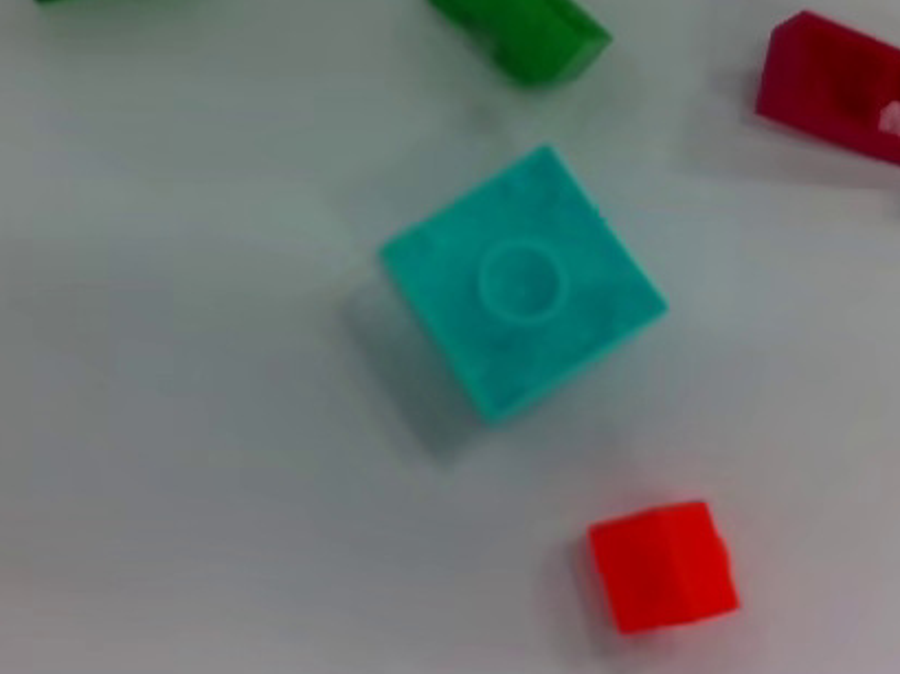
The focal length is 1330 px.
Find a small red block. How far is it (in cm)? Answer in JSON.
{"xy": [661, 558], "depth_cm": 18.8}
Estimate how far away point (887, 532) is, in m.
0.20
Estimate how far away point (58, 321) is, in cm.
21.9
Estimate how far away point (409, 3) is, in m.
0.23
